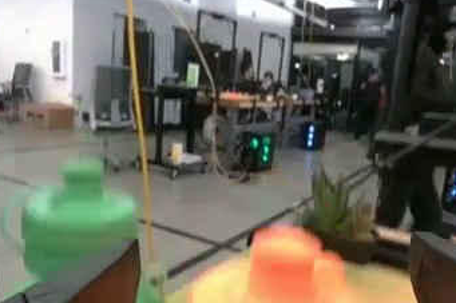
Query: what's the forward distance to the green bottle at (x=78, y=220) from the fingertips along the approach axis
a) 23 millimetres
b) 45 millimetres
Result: b)
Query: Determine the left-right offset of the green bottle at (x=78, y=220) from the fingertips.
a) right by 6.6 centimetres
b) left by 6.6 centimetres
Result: b)
